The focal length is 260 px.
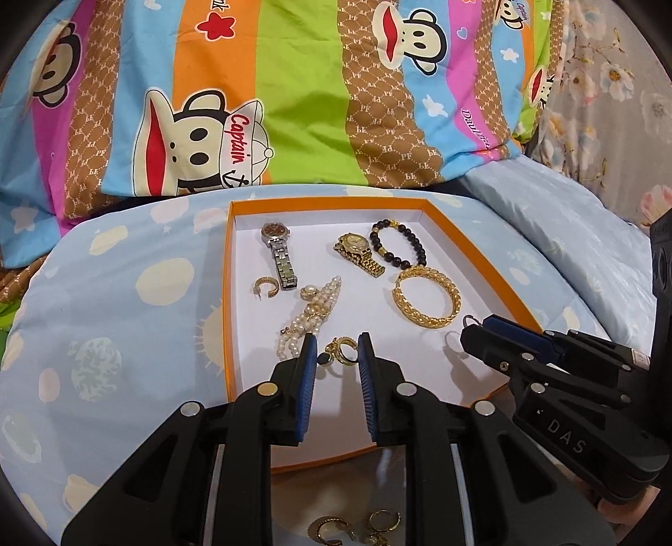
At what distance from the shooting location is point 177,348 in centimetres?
13.5

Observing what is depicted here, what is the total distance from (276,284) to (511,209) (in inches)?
14.35

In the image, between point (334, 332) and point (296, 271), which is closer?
point (334, 332)

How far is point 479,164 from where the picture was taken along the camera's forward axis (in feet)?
1.36

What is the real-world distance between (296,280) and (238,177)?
0.697 feet

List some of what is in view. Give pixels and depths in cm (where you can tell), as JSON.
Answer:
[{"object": "light blue patterned cushion", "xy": [126, 337], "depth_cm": 12.9}, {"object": "pearl bracelet", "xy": [313, 311]}, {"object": "gold earring", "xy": [342, 348], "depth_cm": 15.5}, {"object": "gold ear cuff", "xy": [266, 287], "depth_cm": 18.2}, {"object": "silver watch", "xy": [279, 253], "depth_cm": 20.0}, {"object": "black bead bracelet", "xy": [397, 242]}]

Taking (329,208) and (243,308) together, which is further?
(329,208)

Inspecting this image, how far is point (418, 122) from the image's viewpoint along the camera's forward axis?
40.8 cm

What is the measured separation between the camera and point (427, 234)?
0.875 ft

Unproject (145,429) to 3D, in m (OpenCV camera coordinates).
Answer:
(-0.104, 0.086, 0.093)

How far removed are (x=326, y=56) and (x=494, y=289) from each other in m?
0.42

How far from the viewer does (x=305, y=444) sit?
0.361 ft

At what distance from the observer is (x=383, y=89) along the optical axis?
36.8cm

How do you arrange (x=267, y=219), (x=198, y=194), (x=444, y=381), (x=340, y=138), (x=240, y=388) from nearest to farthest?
(x=240, y=388), (x=444, y=381), (x=267, y=219), (x=198, y=194), (x=340, y=138)

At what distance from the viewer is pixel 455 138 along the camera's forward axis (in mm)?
415

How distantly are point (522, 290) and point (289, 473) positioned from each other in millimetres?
268

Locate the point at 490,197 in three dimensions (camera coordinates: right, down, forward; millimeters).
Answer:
(257, -125, 363)

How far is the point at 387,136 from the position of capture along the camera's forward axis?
1.233 feet
